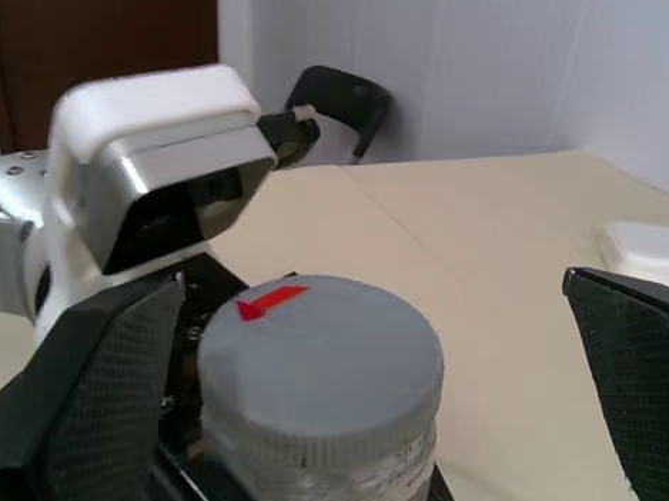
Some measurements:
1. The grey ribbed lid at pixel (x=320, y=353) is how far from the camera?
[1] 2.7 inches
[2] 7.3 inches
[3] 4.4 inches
[3] 4.4 inches
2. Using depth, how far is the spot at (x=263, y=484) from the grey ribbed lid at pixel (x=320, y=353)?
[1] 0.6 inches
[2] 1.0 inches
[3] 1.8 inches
[2] 1.0 inches
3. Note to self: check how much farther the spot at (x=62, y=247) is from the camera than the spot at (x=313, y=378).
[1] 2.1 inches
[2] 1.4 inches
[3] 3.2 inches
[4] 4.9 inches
[2] 1.4 inches
